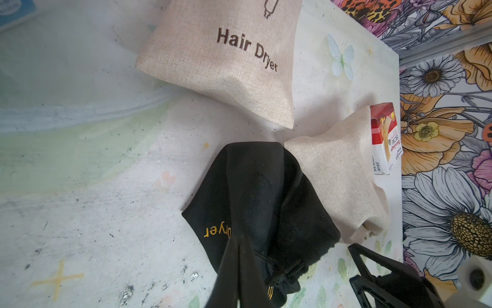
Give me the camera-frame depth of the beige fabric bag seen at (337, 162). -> 259 mm
